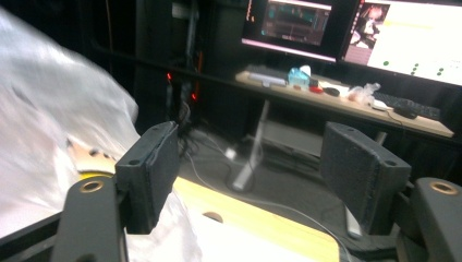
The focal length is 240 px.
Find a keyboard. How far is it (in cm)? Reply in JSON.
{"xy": [271, 76], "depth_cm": 133.3}
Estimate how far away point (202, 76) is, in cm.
113.0
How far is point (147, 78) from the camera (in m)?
1.51
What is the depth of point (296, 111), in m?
1.62
